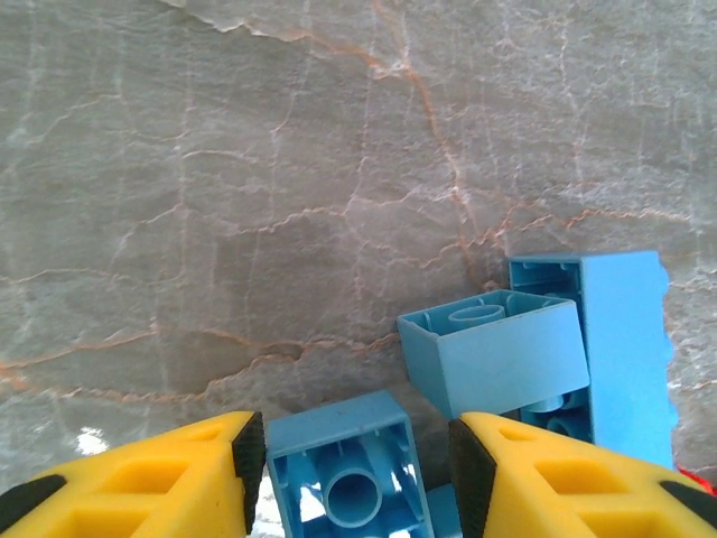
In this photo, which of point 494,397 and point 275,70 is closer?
point 494,397

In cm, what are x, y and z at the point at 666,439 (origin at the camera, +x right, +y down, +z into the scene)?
(6.9, 3.7, 9.6)

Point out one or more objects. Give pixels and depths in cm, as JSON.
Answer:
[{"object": "light blue brick", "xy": [336, 476], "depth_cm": 9.3}]

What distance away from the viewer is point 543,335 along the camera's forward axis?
0.299 ft

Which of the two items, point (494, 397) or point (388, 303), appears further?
point (388, 303)

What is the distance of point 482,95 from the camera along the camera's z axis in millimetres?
121

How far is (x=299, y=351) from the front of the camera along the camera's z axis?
0.115 metres

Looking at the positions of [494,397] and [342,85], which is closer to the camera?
[494,397]

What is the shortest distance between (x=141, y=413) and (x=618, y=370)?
0.112m

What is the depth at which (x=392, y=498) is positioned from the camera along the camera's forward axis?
10.1cm

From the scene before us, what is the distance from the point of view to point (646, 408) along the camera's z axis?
0.095 metres

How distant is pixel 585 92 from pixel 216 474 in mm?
135

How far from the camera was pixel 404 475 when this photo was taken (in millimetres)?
99

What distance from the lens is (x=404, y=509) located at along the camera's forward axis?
100mm

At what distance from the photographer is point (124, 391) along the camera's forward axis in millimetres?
108

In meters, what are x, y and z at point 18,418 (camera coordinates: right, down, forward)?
(-0.080, 0.035, 0.104)

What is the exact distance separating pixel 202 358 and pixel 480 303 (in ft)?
0.235

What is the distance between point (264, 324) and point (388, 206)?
0.045m
